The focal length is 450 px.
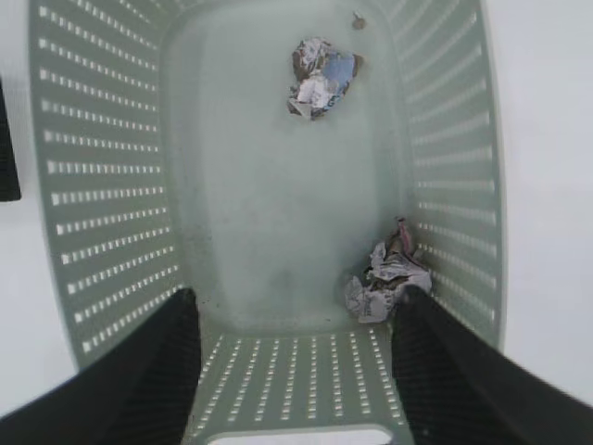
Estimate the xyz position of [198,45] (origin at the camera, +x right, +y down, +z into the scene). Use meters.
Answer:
(-0.053, -0.084, 0.241)

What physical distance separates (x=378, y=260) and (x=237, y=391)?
92mm

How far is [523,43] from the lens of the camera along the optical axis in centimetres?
23.0

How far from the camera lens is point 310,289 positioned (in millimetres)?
245

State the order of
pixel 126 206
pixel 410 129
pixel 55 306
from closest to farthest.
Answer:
1. pixel 126 206
2. pixel 410 129
3. pixel 55 306

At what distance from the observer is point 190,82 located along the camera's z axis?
0.796ft

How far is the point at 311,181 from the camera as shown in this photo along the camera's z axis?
0.241 meters

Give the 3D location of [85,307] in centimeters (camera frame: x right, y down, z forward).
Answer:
(-8.0, 3.9, 17.2)

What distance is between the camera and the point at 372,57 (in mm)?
234

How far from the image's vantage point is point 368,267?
24.0 centimetres

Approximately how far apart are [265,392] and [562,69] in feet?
0.692

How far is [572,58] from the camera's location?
0.228 m

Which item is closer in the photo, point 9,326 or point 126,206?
point 126,206

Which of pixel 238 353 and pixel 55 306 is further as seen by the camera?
pixel 55 306

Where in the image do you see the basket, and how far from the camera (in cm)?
(101, 185), 19.3 cm

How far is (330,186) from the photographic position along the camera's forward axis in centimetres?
24.0

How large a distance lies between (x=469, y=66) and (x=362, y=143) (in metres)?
0.082

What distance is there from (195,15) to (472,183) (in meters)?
0.164
